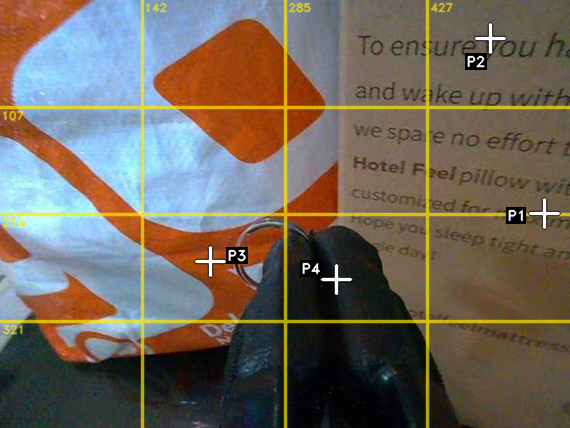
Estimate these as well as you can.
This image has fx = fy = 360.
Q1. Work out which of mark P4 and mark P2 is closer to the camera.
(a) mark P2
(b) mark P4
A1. (b) mark P4

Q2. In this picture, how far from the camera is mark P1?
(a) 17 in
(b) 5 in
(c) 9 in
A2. (b) 5 in

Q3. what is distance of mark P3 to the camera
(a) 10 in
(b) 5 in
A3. (a) 10 in

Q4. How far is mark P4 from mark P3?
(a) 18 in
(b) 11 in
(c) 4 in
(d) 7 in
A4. (d) 7 in

